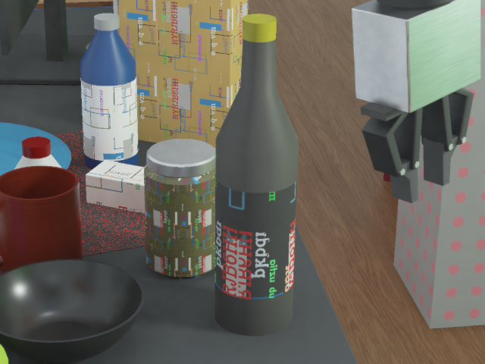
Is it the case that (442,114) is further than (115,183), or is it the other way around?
(115,183)

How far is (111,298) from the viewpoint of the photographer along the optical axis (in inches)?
45.90

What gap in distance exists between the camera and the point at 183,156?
1.212 metres

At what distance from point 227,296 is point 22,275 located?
20.1cm

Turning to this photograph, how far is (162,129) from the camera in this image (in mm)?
1570

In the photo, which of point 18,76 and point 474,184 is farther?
point 474,184

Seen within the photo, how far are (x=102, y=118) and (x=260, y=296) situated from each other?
0.424 meters

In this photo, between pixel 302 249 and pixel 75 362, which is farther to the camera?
pixel 302 249

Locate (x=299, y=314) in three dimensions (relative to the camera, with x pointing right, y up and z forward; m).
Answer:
(0.056, -0.130, 1.187)

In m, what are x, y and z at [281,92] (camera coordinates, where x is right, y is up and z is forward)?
(0.129, 0.298, 4.001)

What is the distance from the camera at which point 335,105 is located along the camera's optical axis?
3.890 m

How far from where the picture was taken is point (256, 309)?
1.137 m

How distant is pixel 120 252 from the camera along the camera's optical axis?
1302mm

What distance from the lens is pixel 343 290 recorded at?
2787 mm

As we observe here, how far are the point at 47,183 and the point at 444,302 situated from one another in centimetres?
152.0

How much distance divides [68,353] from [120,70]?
0.479 meters

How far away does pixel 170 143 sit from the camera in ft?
4.077
